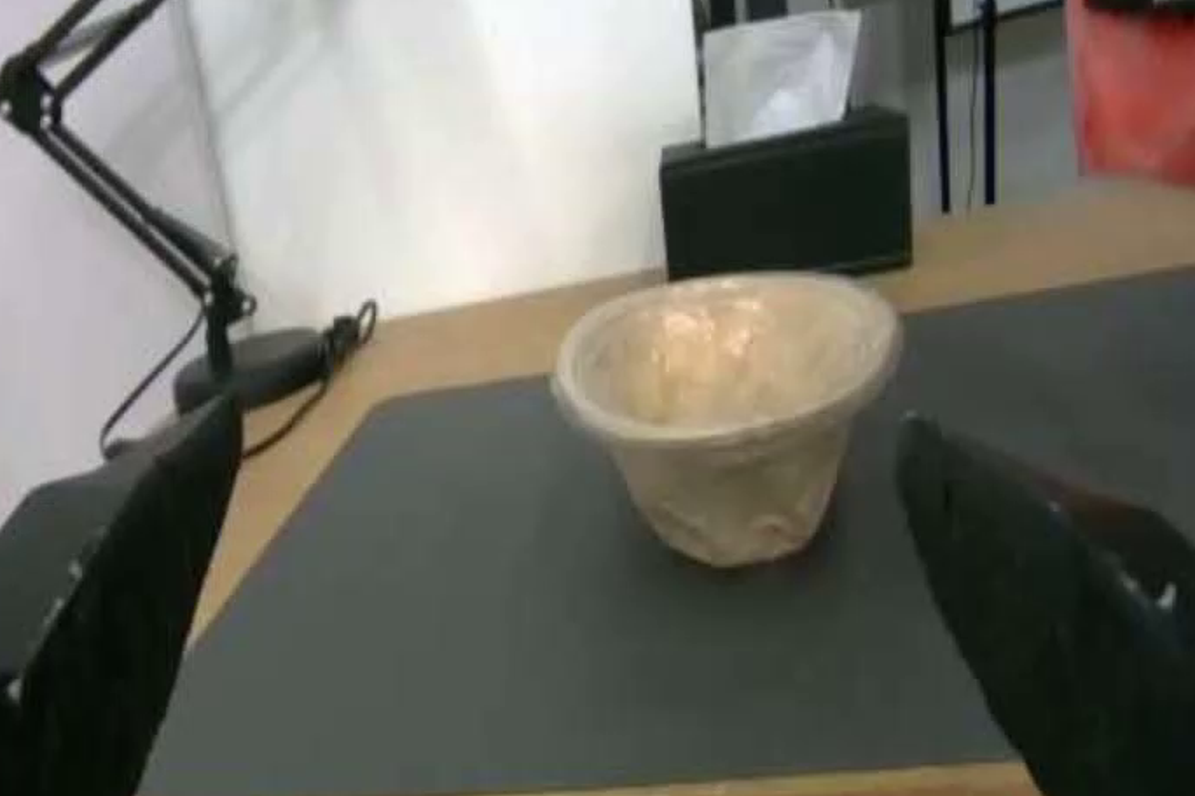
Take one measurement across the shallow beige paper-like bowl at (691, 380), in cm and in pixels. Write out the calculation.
Real span ≈ 14.0 cm
Opposite edges: (575, 326), (843, 452)
Apparent span = √((843 - 575)² + (452 - 326)²) = 296 px
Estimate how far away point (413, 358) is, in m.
0.785
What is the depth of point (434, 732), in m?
0.342
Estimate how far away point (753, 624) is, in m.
0.348
